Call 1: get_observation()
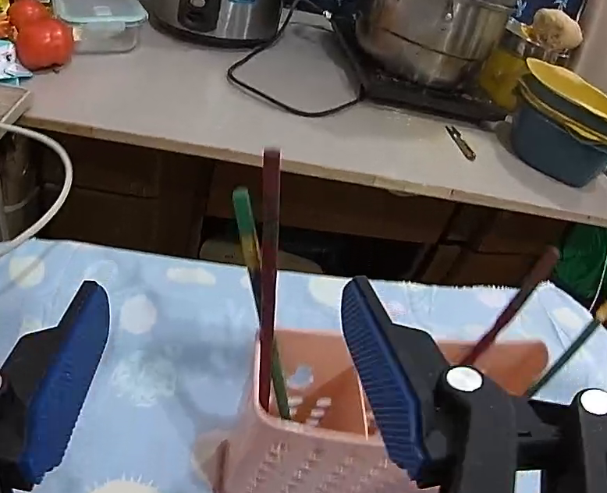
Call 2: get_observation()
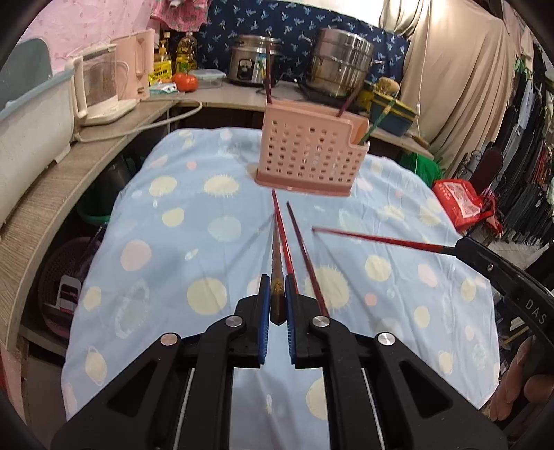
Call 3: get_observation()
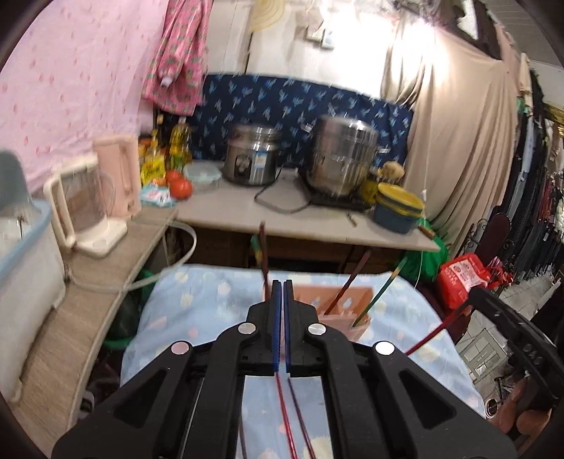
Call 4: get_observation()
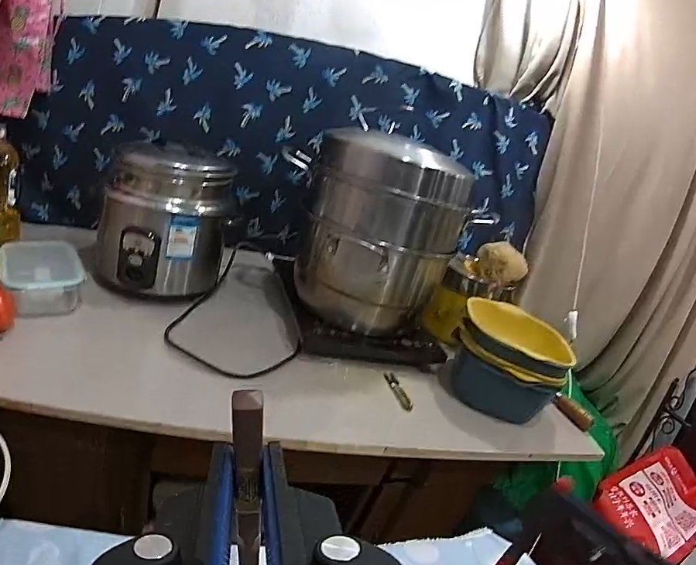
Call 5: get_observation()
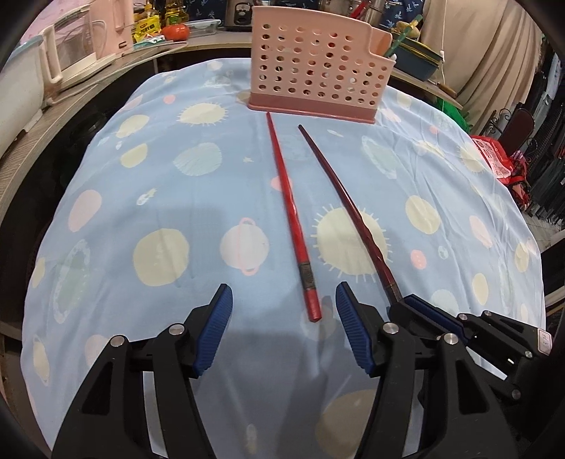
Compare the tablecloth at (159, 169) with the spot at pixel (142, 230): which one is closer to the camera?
The spot at pixel (142, 230)
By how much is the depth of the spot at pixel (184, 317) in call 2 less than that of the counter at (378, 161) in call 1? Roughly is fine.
44 cm
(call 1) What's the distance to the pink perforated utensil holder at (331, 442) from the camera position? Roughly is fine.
21 cm
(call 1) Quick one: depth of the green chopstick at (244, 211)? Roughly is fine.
22 cm
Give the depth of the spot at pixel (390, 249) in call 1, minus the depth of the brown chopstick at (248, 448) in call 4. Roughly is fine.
92 cm
